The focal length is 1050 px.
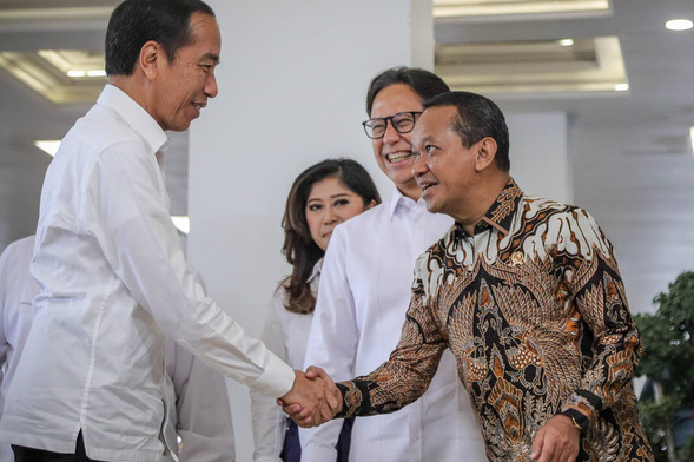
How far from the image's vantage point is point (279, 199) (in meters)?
3.61

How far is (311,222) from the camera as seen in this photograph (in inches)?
130

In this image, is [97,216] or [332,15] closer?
[97,216]

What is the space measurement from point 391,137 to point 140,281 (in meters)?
0.96

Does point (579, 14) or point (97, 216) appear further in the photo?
point (579, 14)

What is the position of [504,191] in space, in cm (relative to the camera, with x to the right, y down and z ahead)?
(35, -9, 229)

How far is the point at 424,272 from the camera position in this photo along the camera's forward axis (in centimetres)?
237

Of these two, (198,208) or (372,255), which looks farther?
(198,208)

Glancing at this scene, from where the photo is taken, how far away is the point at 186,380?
9.37 feet

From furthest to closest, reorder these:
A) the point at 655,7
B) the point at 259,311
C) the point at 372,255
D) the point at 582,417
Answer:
1. the point at 655,7
2. the point at 259,311
3. the point at 372,255
4. the point at 582,417

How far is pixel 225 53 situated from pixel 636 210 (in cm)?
886

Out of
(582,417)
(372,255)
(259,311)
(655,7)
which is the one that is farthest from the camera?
(655,7)

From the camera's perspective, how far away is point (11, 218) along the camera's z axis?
11.8 meters

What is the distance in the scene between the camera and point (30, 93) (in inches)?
324

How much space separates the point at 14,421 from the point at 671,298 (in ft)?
10.7

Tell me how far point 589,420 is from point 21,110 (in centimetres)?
744

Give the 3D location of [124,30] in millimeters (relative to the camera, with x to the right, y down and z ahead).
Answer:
(-475, -428, 2234)

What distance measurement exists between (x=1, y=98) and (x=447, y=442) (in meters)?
6.72

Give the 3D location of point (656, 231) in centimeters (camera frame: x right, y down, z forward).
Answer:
(378, 1, 1270)

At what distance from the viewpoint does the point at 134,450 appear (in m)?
2.03

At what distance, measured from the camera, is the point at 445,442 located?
99.5 inches

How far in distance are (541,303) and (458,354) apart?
0.75ft

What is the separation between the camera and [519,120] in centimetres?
842
